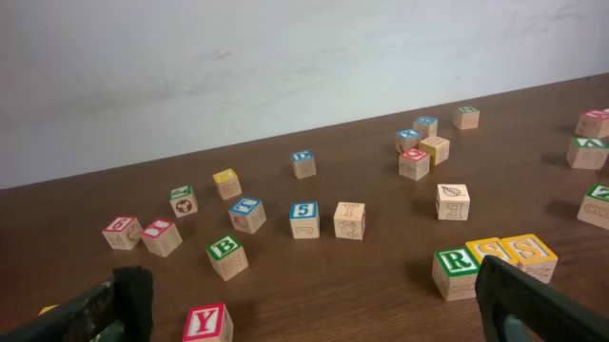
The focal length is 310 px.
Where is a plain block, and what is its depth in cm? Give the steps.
Pixel: (451, 199)
Edge pixels: (452, 184), (452, 219)
Apparent size = 219 − 184 = 35 px
Actual size ≈ 3.9 cm
Depth = focal length × actual size / apparent size = 310 × 3.9 / 35 = 34.5 cm
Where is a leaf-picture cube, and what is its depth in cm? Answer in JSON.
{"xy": [538, 259], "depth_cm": 25.1}
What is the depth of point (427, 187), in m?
0.406
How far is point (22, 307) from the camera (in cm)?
32.8
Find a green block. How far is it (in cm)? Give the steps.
Pixel: (458, 260)
Edge pixels: (442, 264), (474, 259)
Apparent size = √((474 − 442)² + (264 − 259)²) = 32 px
Actual size ≈ 2.9 cm
Depth = focal length × actual size / apparent size = 310 × 2.9 / 32 = 28.1 cm
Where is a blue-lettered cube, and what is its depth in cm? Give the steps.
Pixel: (303, 213)
Edge pixels: (304, 202), (304, 237)
Apparent size = 237 − 202 = 35 px
Actual size ≈ 4.0 cm
Depth = focal length × actual size / apparent size = 310 × 4.0 / 35 = 35.4 cm
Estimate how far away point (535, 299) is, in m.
0.066
